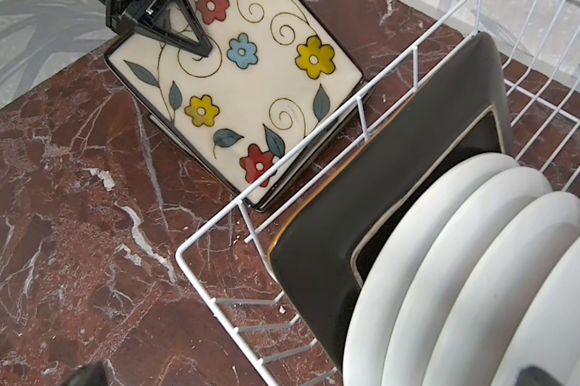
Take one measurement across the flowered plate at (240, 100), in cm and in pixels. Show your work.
Physical size ≈ 20.6 cm
Edges: (169, 129), (304, 6)
Size in the image = √((304 - 169)² + (129 - 6)²) = 183 px
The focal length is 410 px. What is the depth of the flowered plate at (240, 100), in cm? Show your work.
Distance from the camera = focal length × physical size / size in the image = 410 × 20.6 / 183 = 46.2 cm
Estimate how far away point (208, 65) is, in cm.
44.5
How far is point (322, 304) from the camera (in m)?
0.222
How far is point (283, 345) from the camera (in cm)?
37.5
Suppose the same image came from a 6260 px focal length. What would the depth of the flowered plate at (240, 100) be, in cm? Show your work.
Distance from the camera = focal length × physical size / size in the image = 6260 × 20.6 / 183 = 704.7 cm
